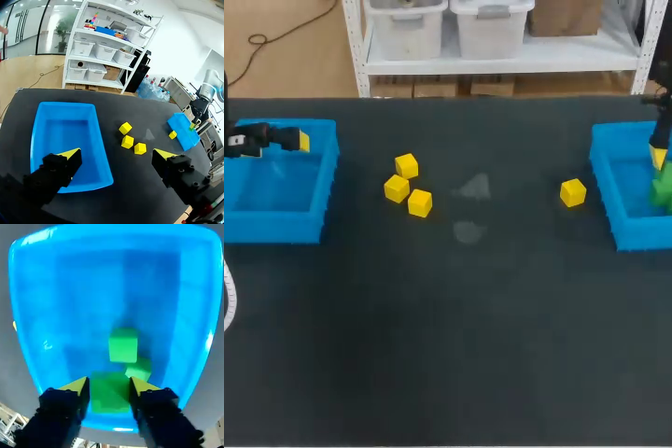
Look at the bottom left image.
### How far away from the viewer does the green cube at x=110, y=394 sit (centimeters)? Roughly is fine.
11 cm from the camera.

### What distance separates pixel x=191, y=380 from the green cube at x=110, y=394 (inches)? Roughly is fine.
Estimated: 3 in.

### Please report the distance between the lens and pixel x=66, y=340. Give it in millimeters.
It's 185 mm away.

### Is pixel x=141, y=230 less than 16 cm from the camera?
yes

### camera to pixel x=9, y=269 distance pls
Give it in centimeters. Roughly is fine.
Somewhere near 9 cm.

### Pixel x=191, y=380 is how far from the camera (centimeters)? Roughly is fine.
It's roughly 11 cm from the lens.

